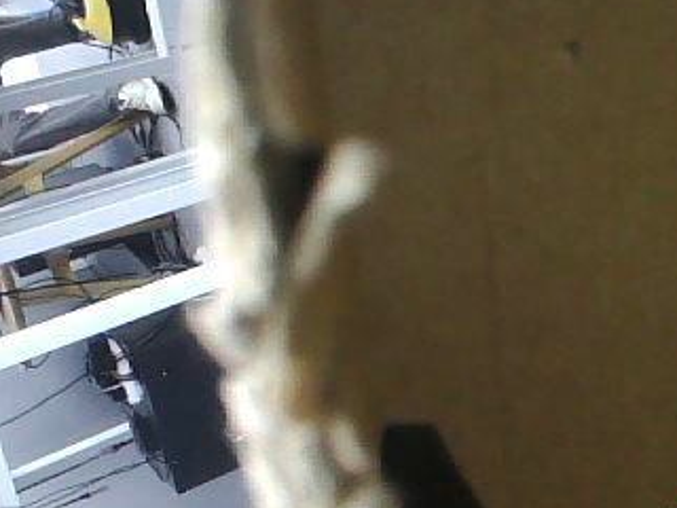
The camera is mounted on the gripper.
Distance of pixel (138, 248) from the lens?
1. 1.67 m
2. 4.90 m
3. 2.86 m
Answer: 3. 2.86 m
Tell me the distance from the viewpoint to pixel (58, 441).
1. 2.24 m
2. 3.19 m
Answer: 1. 2.24 m
Depth comparison between pixel (127, 77) and pixel (187, 487): which is farther?
1. pixel (187, 487)
2. pixel (127, 77)
Answer: 2. pixel (127, 77)
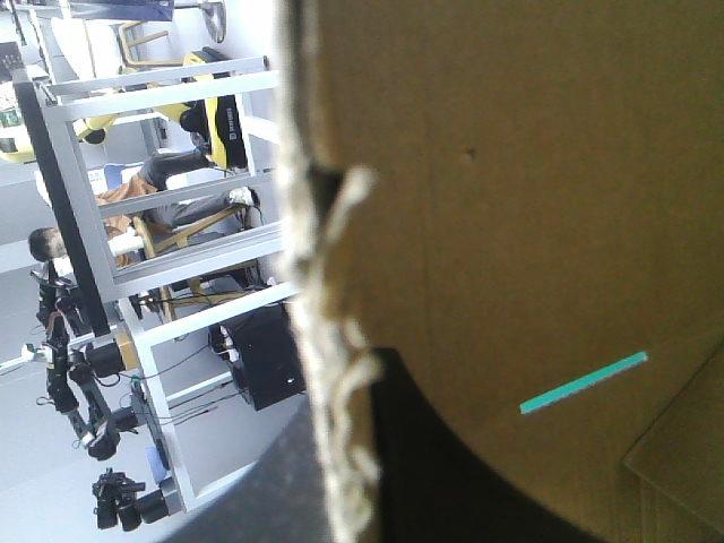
Distance of pixel (248, 52) from the lens?
1. 6.74 m
2. 3.93 m
3. 2.29 m
Answer: 3. 2.29 m
Tell me the distance from the viewpoint to pixel (163, 241).
1. 10.06 m
2. 2.59 m
3. 19.82 m
4. 5.11 m
Answer: 2. 2.59 m
Depth comparison between pixel (41, 128) and pixel (289, 449): which is farther?
1. pixel (289, 449)
2. pixel (41, 128)
Answer: 2. pixel (41, 128)
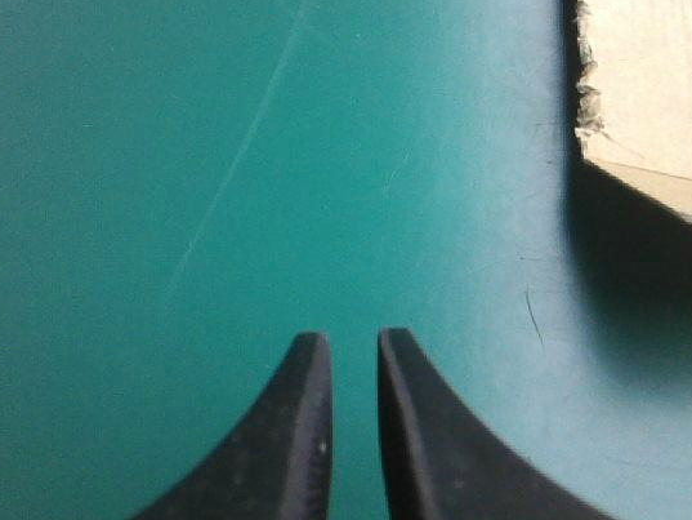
Distance of pixel (275, 212) from the lens?
1. 0.26 m
2. 0.14 m
Answer: 1. 0.26 m
Tell me the distance from the viewpoint to pixel (132, 310).
1. 0.49 m
2. 0.95 m
3. 0.25 m
4. 0.13 m
Answer: 3. 0.25 m
Depth comparison between pixel (173, 252) and pixel (545, 408): which is farther?
1. pixel (173, 252)
2. pixel (545, 408)
Answer: 1. pixel (173, 252)
